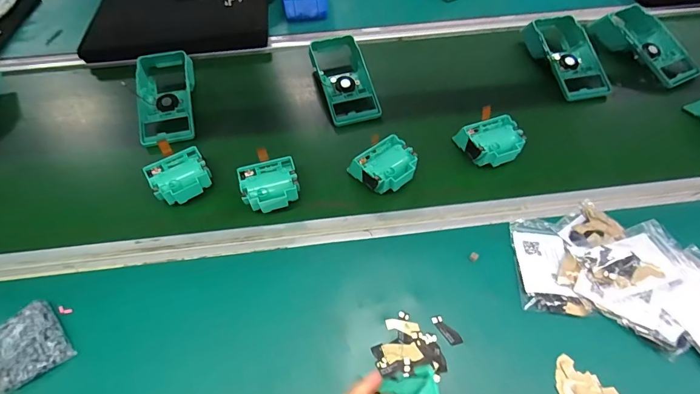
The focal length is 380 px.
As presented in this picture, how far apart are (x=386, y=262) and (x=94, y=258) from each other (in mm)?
353

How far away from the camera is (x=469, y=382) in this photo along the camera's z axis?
373mm

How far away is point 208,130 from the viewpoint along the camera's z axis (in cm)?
58.9

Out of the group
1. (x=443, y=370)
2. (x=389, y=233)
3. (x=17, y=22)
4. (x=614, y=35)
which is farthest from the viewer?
(x=17, y=22)

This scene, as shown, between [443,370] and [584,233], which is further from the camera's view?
[584,233]

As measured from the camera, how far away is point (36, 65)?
0.685 meters

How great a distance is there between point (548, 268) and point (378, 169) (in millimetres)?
235

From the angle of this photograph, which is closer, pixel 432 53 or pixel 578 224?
pixel 578 224

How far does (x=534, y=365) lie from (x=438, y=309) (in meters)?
0.106

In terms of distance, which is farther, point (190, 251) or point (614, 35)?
point (614, 35)

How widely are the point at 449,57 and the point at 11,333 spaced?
2.496ft

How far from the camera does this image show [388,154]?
508 mm

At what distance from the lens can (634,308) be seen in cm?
40.1

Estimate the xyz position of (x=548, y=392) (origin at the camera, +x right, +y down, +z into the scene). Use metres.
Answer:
(0.193, 0.190, 0.366)

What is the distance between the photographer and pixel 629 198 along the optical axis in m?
0.502

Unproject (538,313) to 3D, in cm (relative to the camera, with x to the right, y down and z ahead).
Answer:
(20.3, 12.6, 40.4)

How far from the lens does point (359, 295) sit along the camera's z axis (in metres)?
0.421

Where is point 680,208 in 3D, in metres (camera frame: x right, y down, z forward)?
(0.423, 0.014, 0.481)

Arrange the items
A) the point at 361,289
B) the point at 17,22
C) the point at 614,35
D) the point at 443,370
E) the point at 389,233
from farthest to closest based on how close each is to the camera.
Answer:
the point at 17,22 > the point at 614,35 > the point at 389,233 > the point at 361,289 > the point at 443,370

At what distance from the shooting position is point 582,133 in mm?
657

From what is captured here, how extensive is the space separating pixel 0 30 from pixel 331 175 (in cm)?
75.8

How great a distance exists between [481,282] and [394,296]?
102 millimetres

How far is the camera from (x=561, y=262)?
1.436 feet
